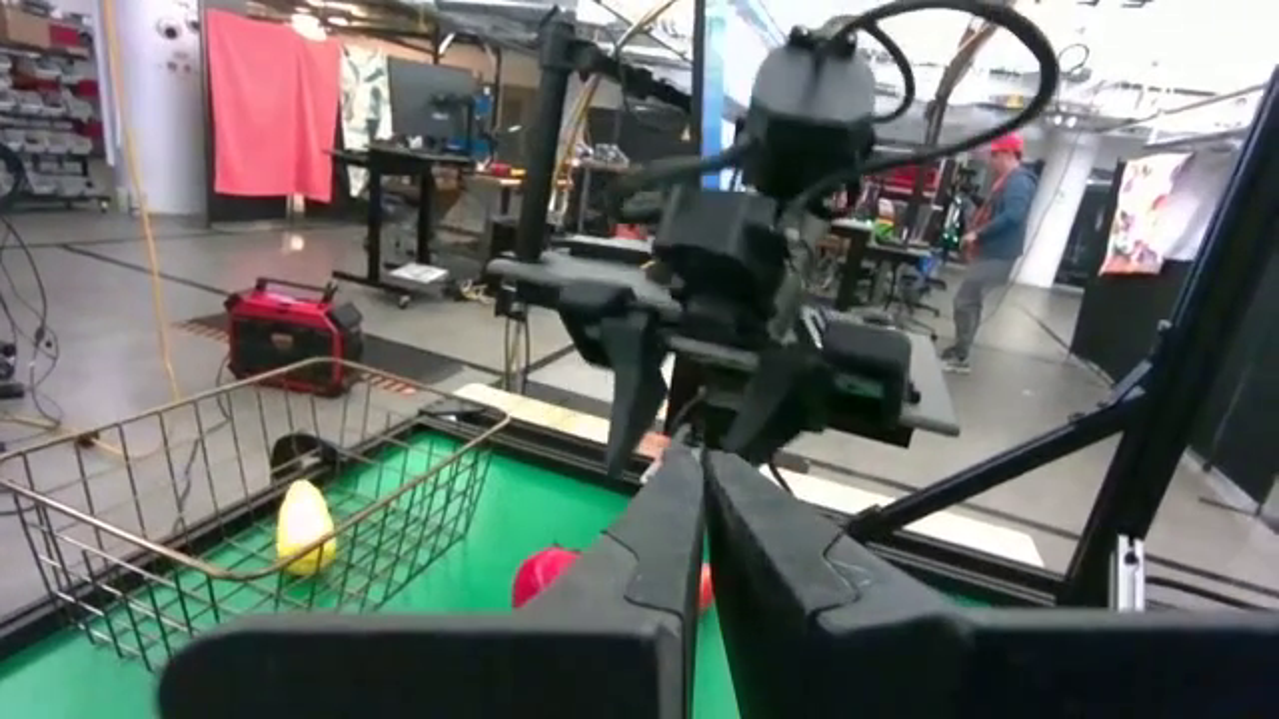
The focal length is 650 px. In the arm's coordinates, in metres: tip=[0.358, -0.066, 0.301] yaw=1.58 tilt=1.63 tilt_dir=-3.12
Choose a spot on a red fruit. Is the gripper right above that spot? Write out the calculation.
Red fruit: at (530, 572)
Where the gripper would land: below the picture
Error right in the picture ≈ -0.048 m
Error up in the picture ≈ 0.313 m
Picture right, in the arm's axes = (cos(yaw), sin(yaw)) = (cos(1.58), sin(1.58)) = (-0.009, 1.000)
Picture up, in the arm's axes = (-sin(yaw), cos(yaw)) = (-1.000, -0.009)
Move = error right · picture right + error up · picture up = -0.048 · (-0.009, 1.000) + 0.313 · (-1.000, -0.009) = (-0.313, -0.051) m
Goal = tip + move = (0.358, -0.066) + (-0.313, -0.051) = (0.045, -0.117) m
Distance to move = √((-0.313)² + (-0.051)²) = 0.317 m
Lined up (within 0.02 m)? 0.317 ≥ 0.02, so no
